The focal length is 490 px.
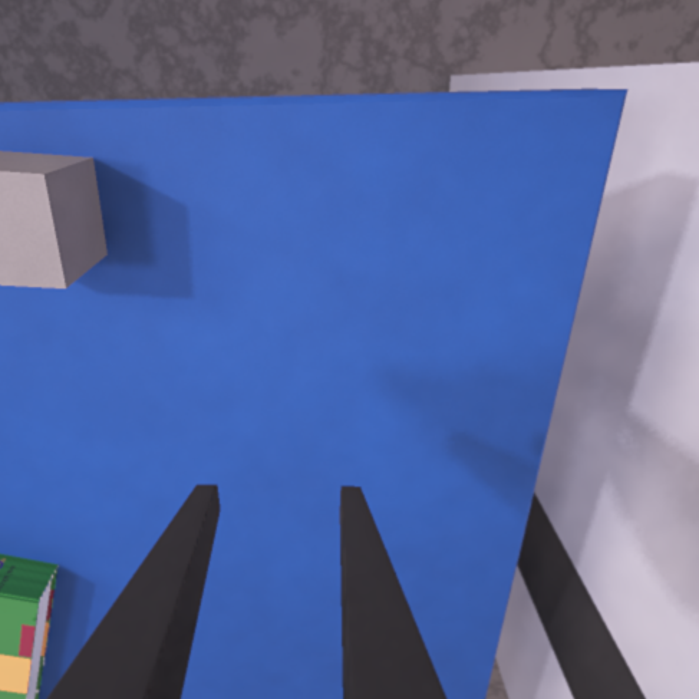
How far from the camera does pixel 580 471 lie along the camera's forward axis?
441 millimetres

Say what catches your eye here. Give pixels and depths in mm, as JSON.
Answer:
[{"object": "block", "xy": [17, 218], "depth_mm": 132}]

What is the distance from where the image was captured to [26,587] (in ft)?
0.761

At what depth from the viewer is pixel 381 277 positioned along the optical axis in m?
0.183

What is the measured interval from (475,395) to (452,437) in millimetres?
24

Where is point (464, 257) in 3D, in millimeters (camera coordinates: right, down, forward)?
(42, -34, 181)

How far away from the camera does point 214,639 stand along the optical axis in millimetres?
285

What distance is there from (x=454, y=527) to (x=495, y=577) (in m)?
0.049

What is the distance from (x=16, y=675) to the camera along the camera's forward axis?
25.6 centimetres

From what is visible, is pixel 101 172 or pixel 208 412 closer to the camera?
pixel 101 172

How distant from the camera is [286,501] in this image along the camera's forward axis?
0.235 metres

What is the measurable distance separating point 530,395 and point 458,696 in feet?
0.791

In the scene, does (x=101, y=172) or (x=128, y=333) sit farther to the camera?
(x=128, y=333)

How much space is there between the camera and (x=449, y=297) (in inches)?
7.43

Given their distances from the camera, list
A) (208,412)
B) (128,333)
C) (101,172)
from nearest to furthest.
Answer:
(101,172) → (128,333) → (208,412)

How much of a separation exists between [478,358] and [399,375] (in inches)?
1.31

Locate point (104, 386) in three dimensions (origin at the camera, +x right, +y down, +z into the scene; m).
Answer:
(-0.101, 0.015, 0.198)

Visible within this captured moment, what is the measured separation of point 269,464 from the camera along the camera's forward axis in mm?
223
